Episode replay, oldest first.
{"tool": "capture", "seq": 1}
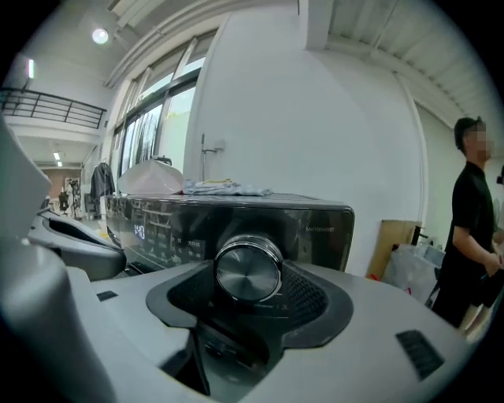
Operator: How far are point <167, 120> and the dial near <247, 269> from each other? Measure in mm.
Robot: 2130
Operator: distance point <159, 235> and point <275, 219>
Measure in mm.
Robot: 150
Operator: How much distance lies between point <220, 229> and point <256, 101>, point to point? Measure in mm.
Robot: 1052
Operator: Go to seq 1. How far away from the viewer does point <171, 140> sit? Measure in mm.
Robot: 1314
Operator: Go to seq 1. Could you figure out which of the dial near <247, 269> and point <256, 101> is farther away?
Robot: point <256, 101>
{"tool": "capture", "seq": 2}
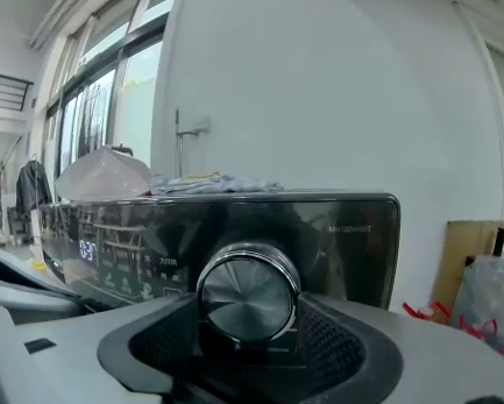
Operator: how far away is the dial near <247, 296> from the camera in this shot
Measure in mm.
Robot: 99
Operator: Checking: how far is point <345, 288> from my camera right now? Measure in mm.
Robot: 103
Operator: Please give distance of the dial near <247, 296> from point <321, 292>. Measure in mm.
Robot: 51
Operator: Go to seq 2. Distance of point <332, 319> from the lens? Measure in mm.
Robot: 69
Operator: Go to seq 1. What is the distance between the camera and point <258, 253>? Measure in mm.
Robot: 96
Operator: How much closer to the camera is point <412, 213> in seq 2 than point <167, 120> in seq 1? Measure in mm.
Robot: 646
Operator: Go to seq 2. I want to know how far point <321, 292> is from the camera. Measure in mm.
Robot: 108
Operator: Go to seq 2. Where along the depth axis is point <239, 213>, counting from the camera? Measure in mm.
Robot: 115
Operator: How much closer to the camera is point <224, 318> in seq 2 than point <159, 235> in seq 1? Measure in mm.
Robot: 30
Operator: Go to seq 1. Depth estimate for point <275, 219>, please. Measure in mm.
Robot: 108
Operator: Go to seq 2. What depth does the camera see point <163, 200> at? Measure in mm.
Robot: 127
